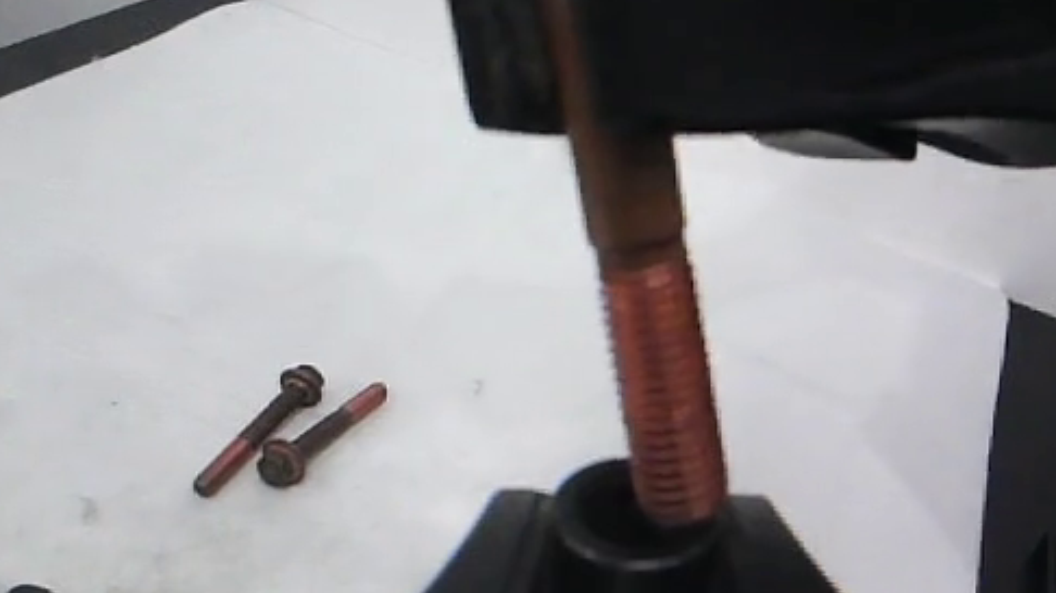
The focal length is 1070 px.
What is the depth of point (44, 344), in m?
0.469
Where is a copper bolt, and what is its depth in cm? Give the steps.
Location: (300, 385)
Opposite edges: (194, 482), (319, 371)
Size in pixels = √((319 - 194)² + (482 - 371)²) = 167 px
Physical size ≈ 7.0 cm
Distance = focal length × physical size / size in pixels = 1070 × 7.0 / 167 = 44.9 cm
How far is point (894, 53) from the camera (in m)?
0.097
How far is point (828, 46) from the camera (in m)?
0.093
